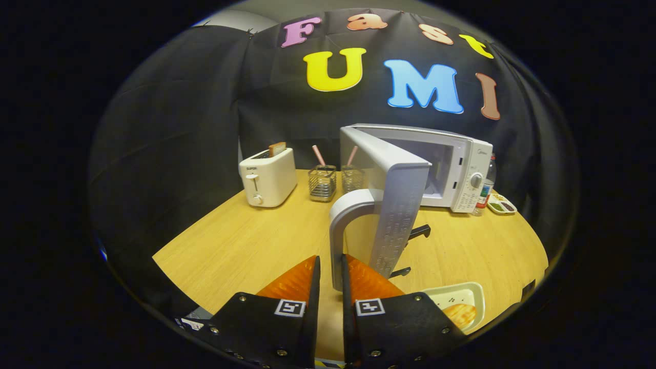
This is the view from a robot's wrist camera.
1. What's the 3D distance the table seen at x=230, y=240 to the surface at x=368, y=290? Roughly is fine.
373 millimeters
2. What's the 3D distance the microwave seen at x=461, y=168 to the toaster seen at x=267, y=177? Roughly is fine.
513 millimeters
3. What's the 3D distance the door handle seen at x=342, y=225 to the surface at x=192, y=226? Roughly is fine.
514 millimeters
4. What's the 3D distance the surface at x=435, y=100 to the surface at x=410, y=114? Roughly is fine.
146 millimeters
5. What's the 3D distance the surface at x=204, y=184 to the surface at x=233, y=237? Roughly is fine.
530 millimeters
